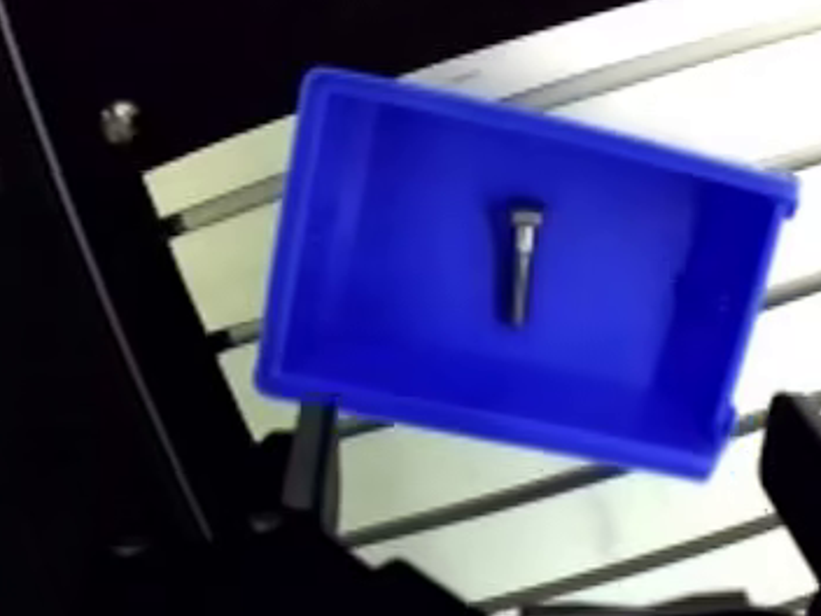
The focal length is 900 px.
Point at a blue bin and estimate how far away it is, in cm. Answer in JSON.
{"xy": [418, 192], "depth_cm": 33.4}
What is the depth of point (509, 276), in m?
0.340
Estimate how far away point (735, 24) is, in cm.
30.7
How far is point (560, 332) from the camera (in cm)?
34.4
